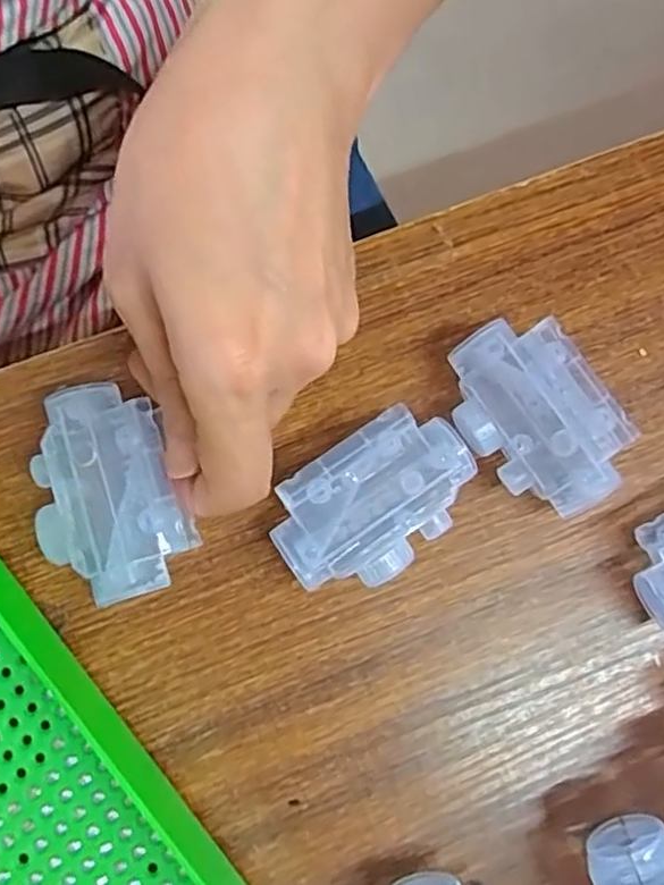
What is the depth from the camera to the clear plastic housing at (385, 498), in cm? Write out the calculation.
Edges: (287, 565), (465, 442)
True size parallel to the image plane ≈ 7.3 cm
Apparent size = sqrt((465 - 287)^2 + (565 - 442)^2) = 216 px
Focal length ≈ 720 px
Depth = focal length * true size / apparent size = 720 * 7.3 / 216 = 24.3 cm
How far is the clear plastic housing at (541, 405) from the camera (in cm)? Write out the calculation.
Edges: (474, 331), (602, 500)
True size parallel to the image plane ≈ 7.4 cm
Apparent size = sqrt((602 - 474)^2 + (500 - 331)^2) = 212 px
Depth = focal length * true size / apparent size = 720 * 7.4 / 212 = 25.1 cm
